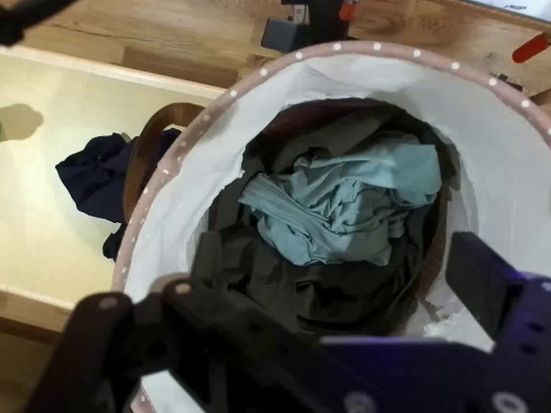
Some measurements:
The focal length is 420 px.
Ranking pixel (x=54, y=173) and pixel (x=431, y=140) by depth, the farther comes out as pixel (x=54, y=173).
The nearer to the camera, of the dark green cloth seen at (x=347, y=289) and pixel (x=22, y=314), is the dark green cloth seen at (x=347, y=289).
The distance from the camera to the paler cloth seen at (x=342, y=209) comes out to 23 inches.
